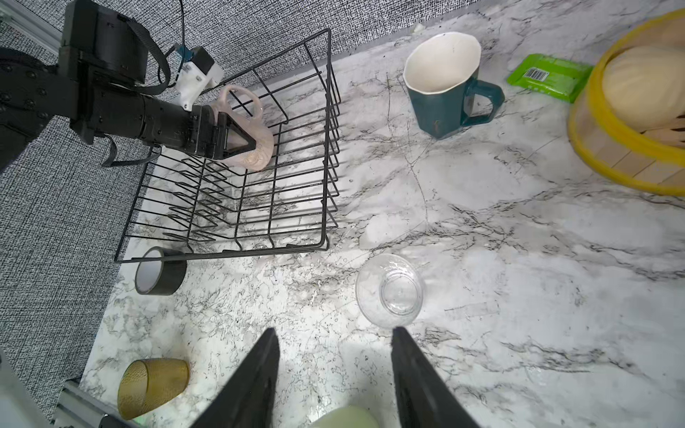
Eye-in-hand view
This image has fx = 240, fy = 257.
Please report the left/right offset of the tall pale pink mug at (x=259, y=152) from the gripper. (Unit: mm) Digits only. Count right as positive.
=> -134
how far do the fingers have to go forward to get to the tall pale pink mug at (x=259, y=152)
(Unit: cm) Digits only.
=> 35.1
